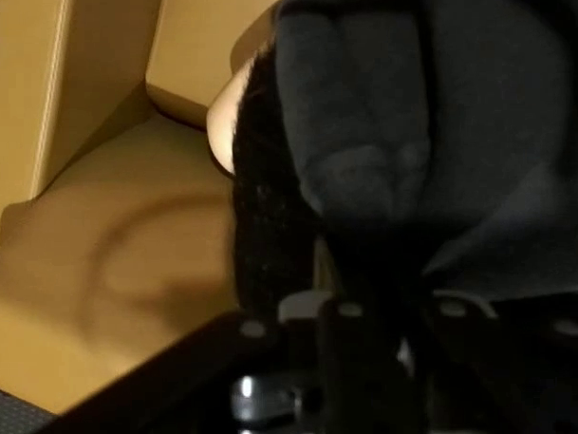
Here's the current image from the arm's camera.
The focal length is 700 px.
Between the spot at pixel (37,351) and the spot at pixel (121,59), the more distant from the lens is the spot at pixel (121,59).
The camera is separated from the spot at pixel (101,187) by 92.3cm.
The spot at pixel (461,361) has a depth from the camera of 11.2cm.
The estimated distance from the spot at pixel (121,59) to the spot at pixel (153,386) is 95.0cm.
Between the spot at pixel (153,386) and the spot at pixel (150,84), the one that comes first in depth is the spot at pixel (153,386).
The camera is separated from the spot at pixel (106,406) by 9.8cm.
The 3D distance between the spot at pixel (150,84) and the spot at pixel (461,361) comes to 105.1cm.
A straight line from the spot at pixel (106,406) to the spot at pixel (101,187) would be 85.9cm long.
